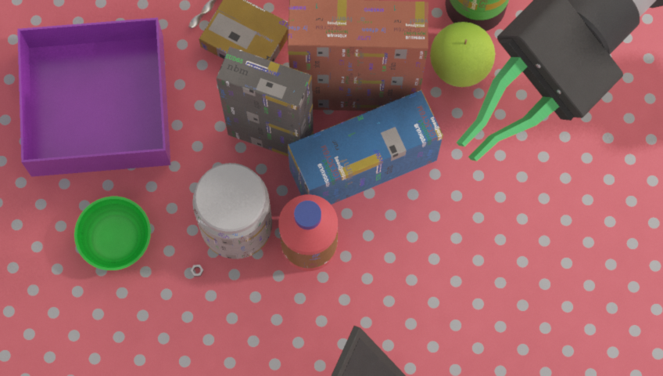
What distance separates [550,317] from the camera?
1699mm

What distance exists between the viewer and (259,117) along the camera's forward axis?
164.7 centimetres

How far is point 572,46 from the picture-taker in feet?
4.57

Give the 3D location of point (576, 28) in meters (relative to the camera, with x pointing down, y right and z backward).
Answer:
(-0.153, 0.235, -1.393)

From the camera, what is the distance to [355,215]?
1732mm

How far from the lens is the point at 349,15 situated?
62.04 inches

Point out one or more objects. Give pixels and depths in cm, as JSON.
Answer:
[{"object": "bottle", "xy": [308, 232], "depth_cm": 160.5}]

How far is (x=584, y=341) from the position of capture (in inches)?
66.57

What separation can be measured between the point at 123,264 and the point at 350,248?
10.50 inches

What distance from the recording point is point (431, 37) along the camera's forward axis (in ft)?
5.89

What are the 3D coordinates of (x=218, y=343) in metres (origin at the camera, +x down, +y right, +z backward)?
(0.180, -0.131, -1.689)

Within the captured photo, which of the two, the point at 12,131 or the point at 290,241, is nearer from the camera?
the point at 290,241

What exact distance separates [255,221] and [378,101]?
23.5 cm

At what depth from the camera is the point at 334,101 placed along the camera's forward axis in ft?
5.70

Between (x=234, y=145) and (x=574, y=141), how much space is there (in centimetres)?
41.0

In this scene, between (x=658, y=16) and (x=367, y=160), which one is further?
(x=658, y=16)

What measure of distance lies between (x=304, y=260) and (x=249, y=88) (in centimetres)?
22.1

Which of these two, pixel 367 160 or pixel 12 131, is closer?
pixel 367 160
